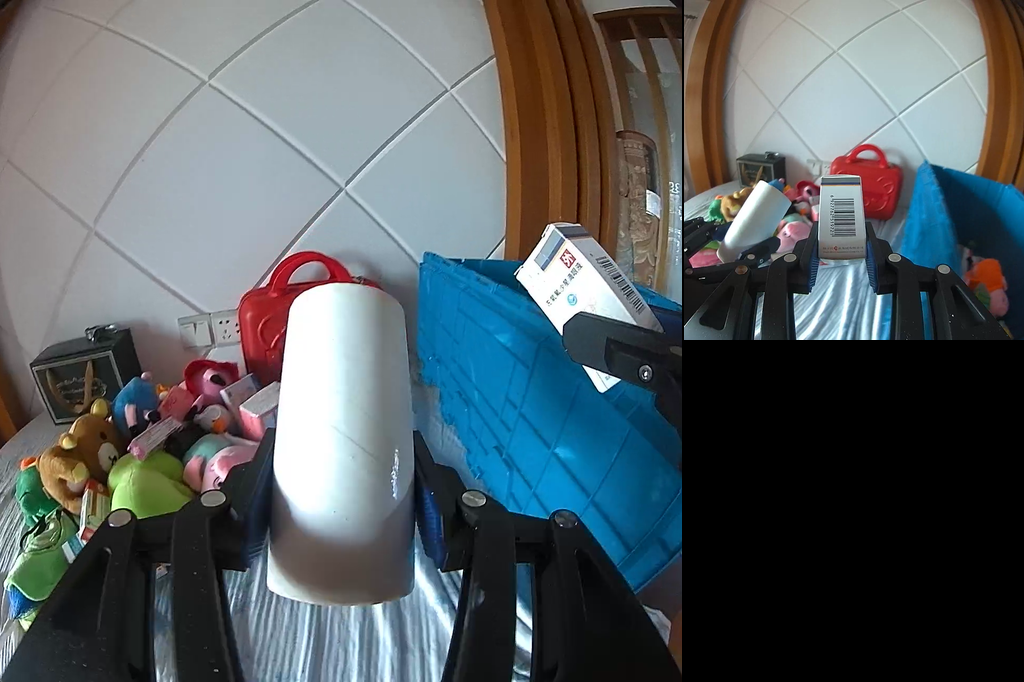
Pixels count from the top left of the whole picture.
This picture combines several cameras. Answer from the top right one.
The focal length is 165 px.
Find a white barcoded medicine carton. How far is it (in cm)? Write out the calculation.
Position in the image: (840, 214)
Edges: (818, 217), (864, 216)
Apparent span = √((864 - 818)² + (217 - 216)²) = 46 px
Actual span ≈ 3.2 cm
Depth = focal length × actual span / apparent span = 165 × 3.2 / 46 = 11.5 cm
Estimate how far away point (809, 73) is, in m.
0.652
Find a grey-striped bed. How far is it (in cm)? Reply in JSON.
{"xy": [840, 295], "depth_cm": 34.5}
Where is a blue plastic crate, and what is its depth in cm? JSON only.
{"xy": [979, 214], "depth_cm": 46.2}
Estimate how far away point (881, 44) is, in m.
0.543
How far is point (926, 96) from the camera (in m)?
0.568
